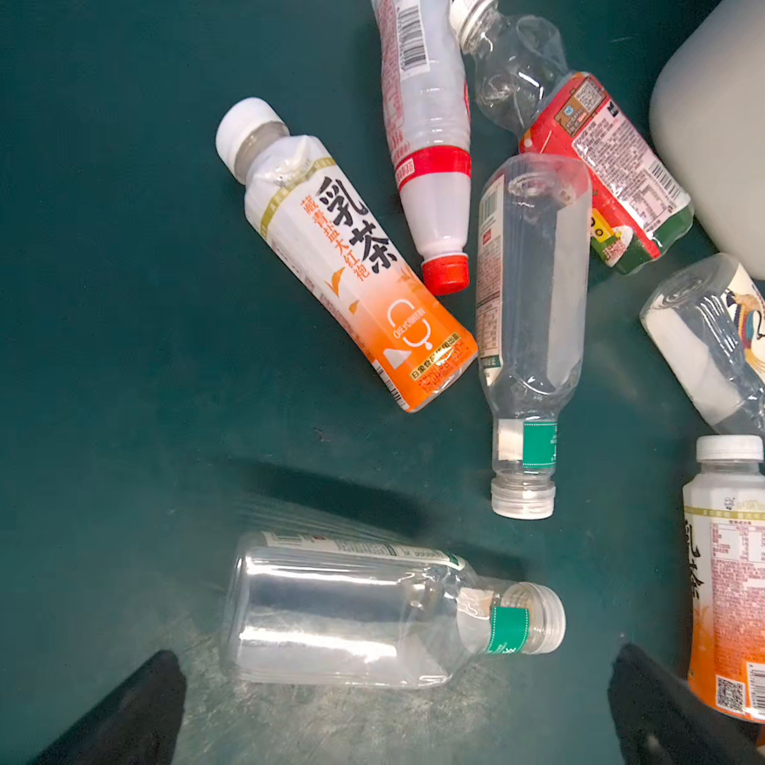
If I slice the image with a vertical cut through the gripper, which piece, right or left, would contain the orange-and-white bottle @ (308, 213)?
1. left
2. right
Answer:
1
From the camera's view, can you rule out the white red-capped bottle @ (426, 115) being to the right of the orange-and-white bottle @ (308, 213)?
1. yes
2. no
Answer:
2
